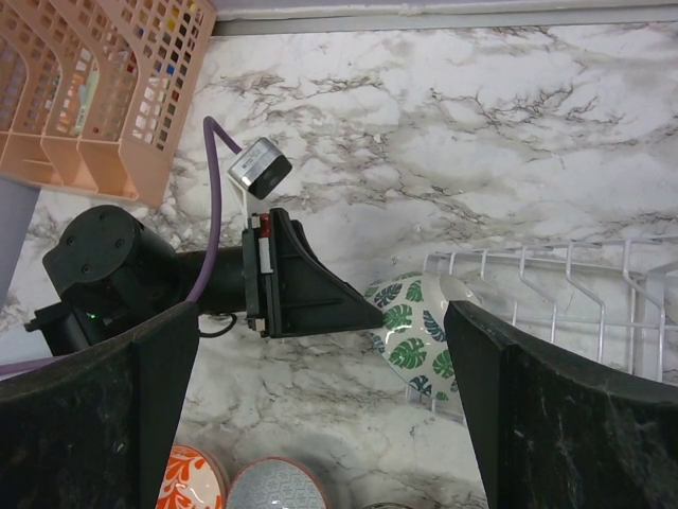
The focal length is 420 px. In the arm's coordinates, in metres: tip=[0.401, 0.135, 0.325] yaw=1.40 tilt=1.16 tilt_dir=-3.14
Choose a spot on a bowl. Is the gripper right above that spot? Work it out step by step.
Bowl: pixel (279, 483)
Spot straight below the gripper: (419, 335)
Offset right in the picture ≈ -0.163 m
Offset up in the picture ≈ -0.138 m
Picture right, in the arm's axes = (cos(yaw), sin(yaw)) = (cos(1.40), sin(1.40)) = (0.170, 0.985)
Picture up, in the arm's axes = (-sin(yaw), cos(yaw)) = (-0.985, 0.170)
Move = offset right * picture right + offset up * picture up = -0.163 * (0.170, 0.985) + (-0.138) * (-0.985, 0.170) = (0.108, -0.184) m
Target = tip + move = (0.401, 0.135) + (0.108, -0.184) = (0.509, -0.049) m
Length of the move = sqrt(0.108^2 + (-0.184)^2) = 0.213 m
Lined up (within 0.02 m)? 0.213 >= 0.02, so no
